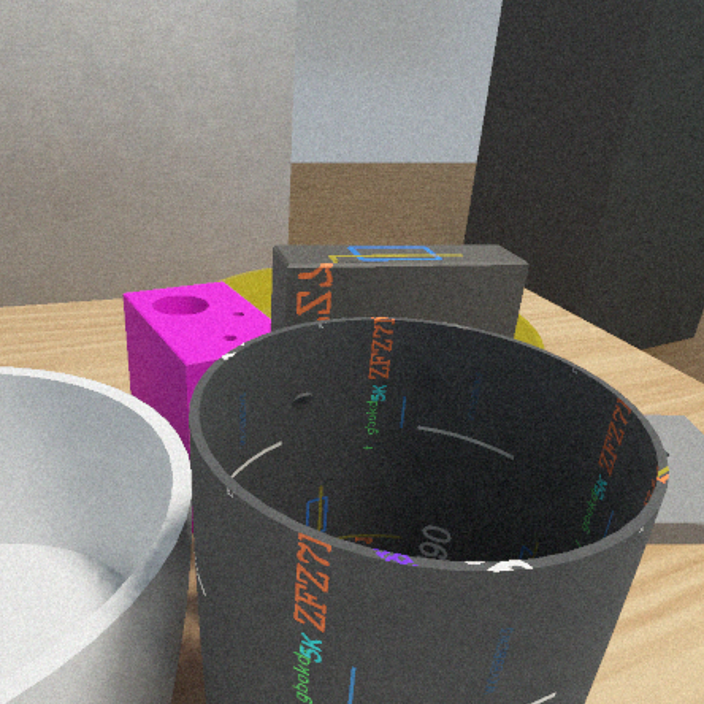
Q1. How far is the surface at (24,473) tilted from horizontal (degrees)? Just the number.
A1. 84

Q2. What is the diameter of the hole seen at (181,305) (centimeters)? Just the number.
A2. 2.1

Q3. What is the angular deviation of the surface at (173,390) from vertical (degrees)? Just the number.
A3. 0

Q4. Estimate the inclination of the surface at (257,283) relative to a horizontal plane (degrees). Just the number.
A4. 26

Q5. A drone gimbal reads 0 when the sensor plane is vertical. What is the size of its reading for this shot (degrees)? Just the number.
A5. 25

